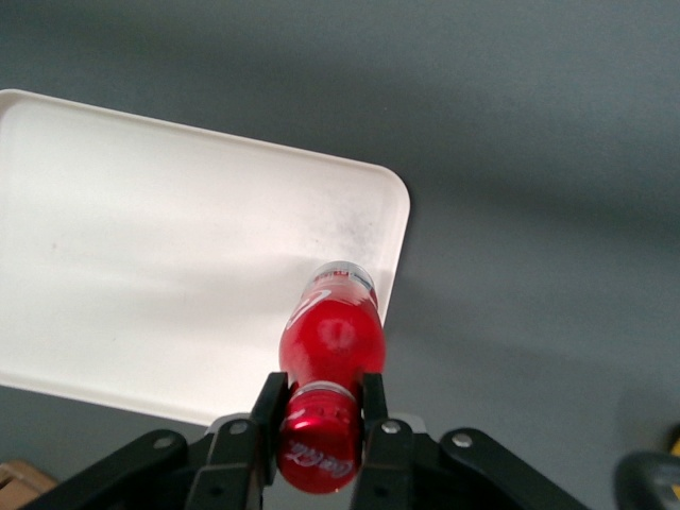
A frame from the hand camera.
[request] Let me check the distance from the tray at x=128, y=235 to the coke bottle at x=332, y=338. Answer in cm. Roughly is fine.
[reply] About 28 centimetres.
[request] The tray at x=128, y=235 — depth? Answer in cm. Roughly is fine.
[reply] About 37 centimetres.
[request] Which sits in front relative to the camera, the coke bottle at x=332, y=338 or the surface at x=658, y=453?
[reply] The coke bottle at x=332, y=338.
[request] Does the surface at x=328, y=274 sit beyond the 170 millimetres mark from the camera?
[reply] Yes.
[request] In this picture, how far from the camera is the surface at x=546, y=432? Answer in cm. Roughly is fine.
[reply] About 40 centimetres.
